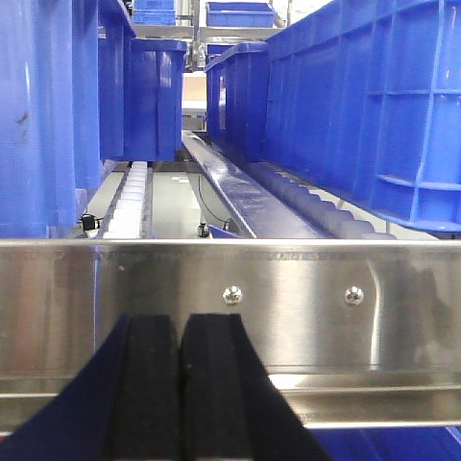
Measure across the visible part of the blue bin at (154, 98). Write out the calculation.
True size: about 18.5 cm
Endpoints: (151, 161), (157, 39)
Size in the image = sqrt((157 - 151)^2 + (161 - 39)^2) = 122 px
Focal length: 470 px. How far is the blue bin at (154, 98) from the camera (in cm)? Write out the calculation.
Distance from the camera = focal length * true size / size in the image = 470 * 18.5 / 122 = 71.3 cm
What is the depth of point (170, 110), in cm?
76.0
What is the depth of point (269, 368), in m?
0.24
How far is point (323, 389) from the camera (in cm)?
24.5
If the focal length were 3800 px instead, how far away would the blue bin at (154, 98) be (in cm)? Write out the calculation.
Distance from the camera = focal length * true size / size in the image = 3800 * 18.5 / 122 = 576.2 cm
